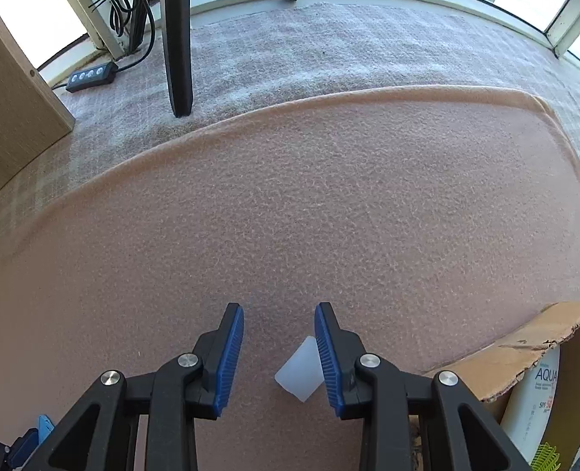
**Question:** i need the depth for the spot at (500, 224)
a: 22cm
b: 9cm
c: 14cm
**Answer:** c

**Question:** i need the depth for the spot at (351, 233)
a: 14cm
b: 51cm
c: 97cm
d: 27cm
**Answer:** a

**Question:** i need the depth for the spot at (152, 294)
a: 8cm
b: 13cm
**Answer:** b

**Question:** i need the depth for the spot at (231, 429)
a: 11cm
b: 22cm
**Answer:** a

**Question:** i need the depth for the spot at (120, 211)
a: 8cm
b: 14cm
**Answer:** b

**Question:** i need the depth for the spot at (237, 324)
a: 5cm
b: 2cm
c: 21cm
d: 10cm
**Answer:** d

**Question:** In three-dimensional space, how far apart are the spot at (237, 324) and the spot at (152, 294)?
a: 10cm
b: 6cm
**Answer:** b

